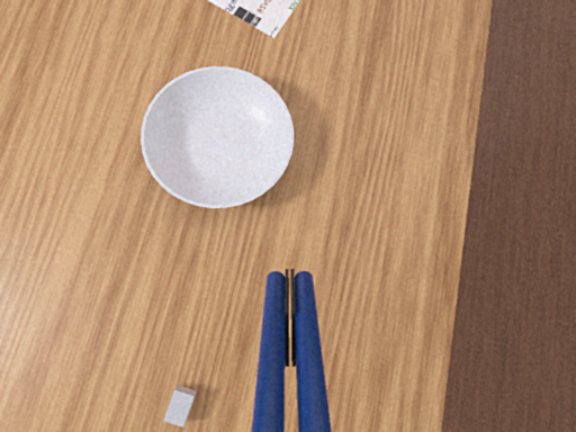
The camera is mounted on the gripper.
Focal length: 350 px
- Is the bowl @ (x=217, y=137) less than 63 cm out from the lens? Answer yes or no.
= yes
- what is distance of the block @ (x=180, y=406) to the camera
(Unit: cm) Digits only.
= 34.1
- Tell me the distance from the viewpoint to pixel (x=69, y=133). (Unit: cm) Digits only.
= 40.3
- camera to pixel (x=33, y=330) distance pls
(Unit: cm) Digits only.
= 36.0
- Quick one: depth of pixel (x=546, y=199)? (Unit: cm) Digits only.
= 134.9
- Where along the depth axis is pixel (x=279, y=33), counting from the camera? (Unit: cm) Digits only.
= 44.7
